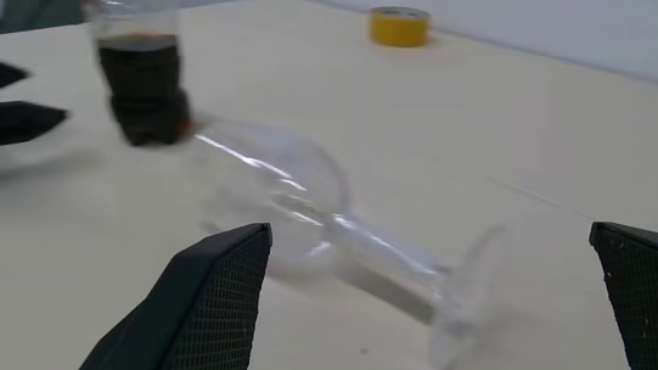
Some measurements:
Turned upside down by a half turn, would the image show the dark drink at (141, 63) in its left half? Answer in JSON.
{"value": "no"}
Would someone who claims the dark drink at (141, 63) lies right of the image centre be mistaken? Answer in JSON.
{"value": "yes"}
